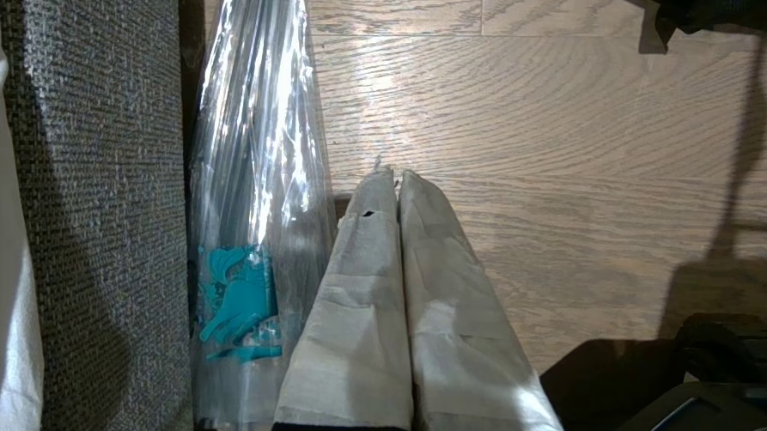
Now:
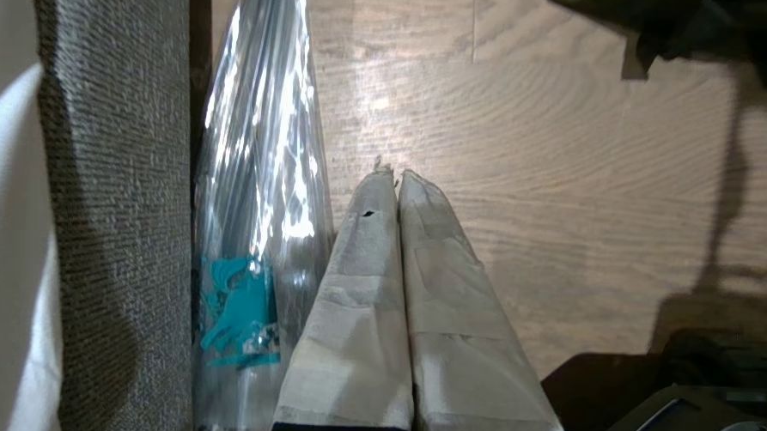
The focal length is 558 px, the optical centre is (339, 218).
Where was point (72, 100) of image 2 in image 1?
[45, 98]
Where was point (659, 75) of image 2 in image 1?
[678, 48]
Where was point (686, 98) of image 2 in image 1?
[707, 73]
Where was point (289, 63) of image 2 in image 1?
[286, 41]
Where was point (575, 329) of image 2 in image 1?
[585, 315]
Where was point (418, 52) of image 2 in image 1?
[423, 28]
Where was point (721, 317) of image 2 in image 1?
[737, 301]
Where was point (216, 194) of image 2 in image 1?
[212, 181]
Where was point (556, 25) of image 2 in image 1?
out of view
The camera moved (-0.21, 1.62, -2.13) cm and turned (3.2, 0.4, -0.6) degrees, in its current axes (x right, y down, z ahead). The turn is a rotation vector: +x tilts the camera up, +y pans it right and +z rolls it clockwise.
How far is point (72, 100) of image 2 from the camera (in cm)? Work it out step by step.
Match in image 1: (45, 98)
Lens distortion: small
Without the rotation = (45, 98) rotated by (-3.2, -0.4, 0.6) degrees = (44, 127)
Parallax in x = 44 - 72 = -28 px
Pixels from centre = 44 - 339 = -295 px
Depth = (focal length × move right - pixels from centre × move ahead) / parallax = (558 × (-0.21) - (-295) × (-2.13)) / (-28) = (-117.18 - 628.35) / (-28) = -745.53 / (-28) = 26.6 cm
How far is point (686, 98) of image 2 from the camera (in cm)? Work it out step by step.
Match in image 1: (707, 73)
Lens distortion: small
Without the rotation = (707, 73) rotated by (-3.2, -0.4, 0.6) degrees = (698, 110)
Parallax in x = 698 - 686 = 12 px
Pixels from centre = 698 - 339 = 359 px
Depth = (focal length × move right - pixels from centre × move ahead) / parallax = (558 × (-0.21) - 359 × (-2.13)) / 12 = (-117.18 - (-764.67)) / 12 = 647.49 / 12 = 54.0 cm
